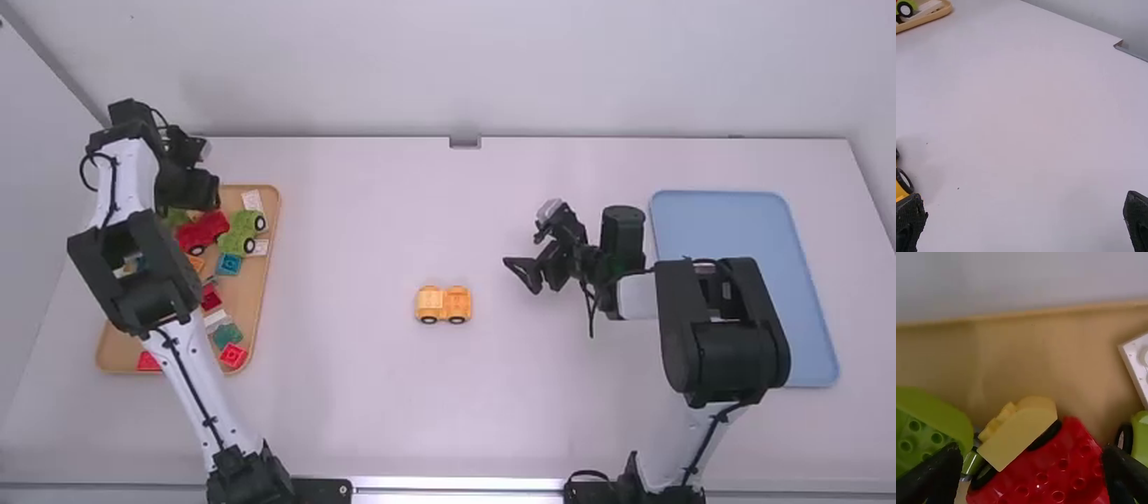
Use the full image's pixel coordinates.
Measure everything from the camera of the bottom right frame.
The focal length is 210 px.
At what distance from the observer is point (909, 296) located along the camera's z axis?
14.5 cm

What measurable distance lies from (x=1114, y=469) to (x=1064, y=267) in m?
0.118

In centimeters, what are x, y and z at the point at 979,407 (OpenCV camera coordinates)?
(-3.1, 2.1, 14.9)

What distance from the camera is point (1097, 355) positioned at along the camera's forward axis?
0.436ft

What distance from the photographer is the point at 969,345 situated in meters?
0.142

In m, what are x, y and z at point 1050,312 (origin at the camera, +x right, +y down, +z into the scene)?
(0.018, -0.041, 0.128)

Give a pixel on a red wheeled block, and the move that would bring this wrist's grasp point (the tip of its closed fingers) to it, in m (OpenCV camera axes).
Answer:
(1054, 475), offset (0.015, 0.023, 0.027)

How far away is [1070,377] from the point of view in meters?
0.138

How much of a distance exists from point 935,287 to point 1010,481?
0.448 feet

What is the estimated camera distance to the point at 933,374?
0.486ft

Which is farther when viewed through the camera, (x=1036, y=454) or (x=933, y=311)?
(x=933, y=311)

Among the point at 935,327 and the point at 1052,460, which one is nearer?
the point at 1052,460

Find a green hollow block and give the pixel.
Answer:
(920, 431)

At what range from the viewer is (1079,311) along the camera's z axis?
0.127 m

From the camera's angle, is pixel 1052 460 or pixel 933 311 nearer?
pixel 1052 460

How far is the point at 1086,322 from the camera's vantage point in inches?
5.11

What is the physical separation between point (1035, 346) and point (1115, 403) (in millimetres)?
67

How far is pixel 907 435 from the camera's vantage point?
123 millimetres

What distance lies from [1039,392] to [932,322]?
86 millimetres
